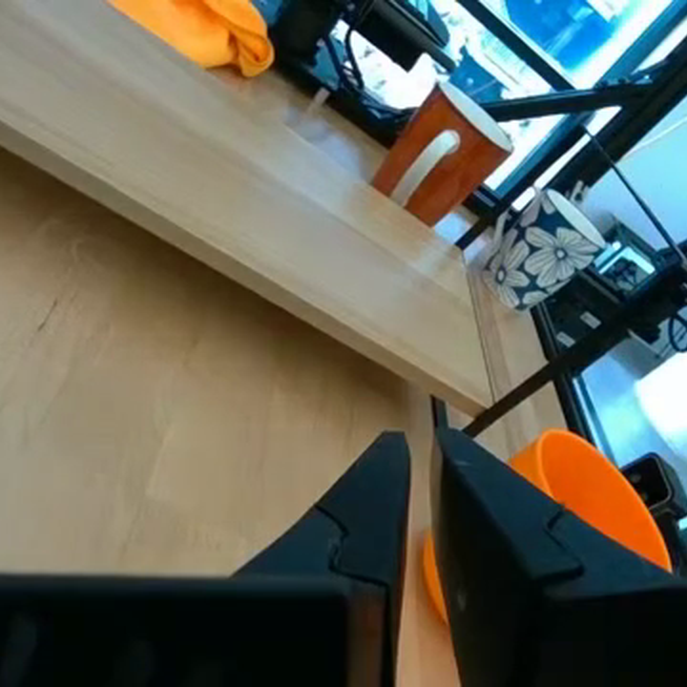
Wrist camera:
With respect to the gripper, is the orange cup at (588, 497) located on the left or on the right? Right!
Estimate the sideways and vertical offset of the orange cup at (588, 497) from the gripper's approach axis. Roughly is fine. Right by 10 cm, down by 12 cm.
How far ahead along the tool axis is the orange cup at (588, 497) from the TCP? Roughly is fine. Approx. 17 cm.
